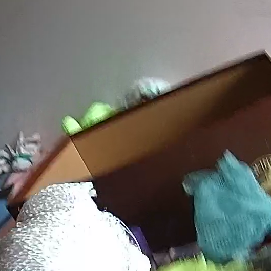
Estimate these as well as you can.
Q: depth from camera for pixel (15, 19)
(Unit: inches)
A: 34.7 in
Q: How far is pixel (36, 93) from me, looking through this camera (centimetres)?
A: 96.9 cm
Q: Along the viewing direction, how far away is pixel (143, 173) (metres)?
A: 0.328 m
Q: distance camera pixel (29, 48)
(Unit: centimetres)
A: 91.0 cm
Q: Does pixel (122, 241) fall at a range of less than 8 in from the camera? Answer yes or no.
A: yes
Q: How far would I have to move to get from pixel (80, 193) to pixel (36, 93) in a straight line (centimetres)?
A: 87.1 cm
